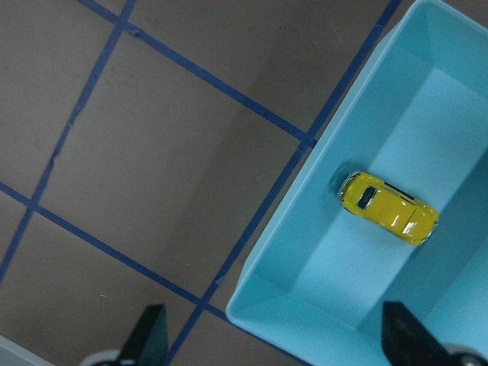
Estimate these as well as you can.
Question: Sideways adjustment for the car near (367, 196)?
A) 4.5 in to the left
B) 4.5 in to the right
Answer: B) 4.5 in to the right

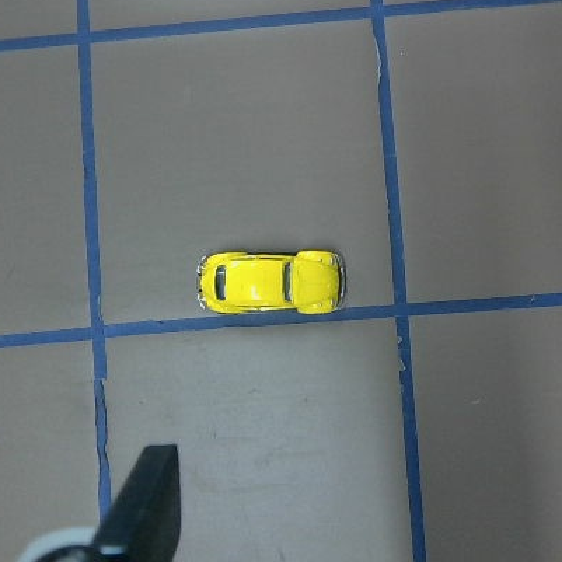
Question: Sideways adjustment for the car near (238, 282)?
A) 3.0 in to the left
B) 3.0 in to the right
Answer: A) 3.0 in to the left

